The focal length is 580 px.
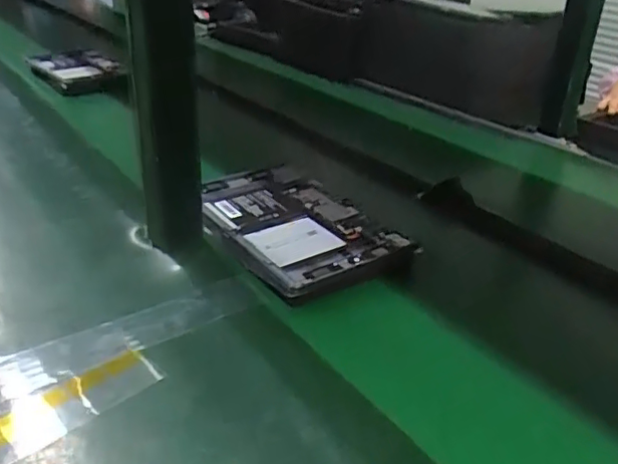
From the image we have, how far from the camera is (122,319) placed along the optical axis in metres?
0.51

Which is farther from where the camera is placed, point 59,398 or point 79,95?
point 79,95

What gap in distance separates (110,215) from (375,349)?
0.37 meters

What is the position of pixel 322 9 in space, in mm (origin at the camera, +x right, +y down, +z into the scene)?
(29, -475, 1240)

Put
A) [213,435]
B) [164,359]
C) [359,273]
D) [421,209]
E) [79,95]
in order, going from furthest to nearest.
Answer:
1. [79,95]
2. [421,209]
3. [359,273]
4. [164,359]
5. [213,435]

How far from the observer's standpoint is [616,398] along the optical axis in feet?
1.82

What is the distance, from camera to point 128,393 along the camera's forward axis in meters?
0.44

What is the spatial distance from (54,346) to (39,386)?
0.139 feet

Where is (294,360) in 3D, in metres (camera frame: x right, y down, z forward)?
(-0.012, 0.103, 0.469)

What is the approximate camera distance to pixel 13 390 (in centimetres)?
43.9

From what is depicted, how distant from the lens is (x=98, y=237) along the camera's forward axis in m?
0.67

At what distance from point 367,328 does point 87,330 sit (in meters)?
0.24

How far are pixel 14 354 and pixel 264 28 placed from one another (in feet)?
3.77

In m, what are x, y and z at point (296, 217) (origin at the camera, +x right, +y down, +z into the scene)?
(-0.014, -0.016, 0.638)

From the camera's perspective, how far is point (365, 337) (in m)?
0.51

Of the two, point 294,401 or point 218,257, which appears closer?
point 294,401

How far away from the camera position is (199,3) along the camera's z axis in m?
1.69

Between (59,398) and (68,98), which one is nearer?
(59,398)

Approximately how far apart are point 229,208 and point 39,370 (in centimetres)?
27.3

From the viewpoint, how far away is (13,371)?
1.486 ft

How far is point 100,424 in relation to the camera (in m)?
0.42

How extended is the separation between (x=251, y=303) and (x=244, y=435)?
144 millimetres

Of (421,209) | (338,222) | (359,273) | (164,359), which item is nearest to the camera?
(164,359)
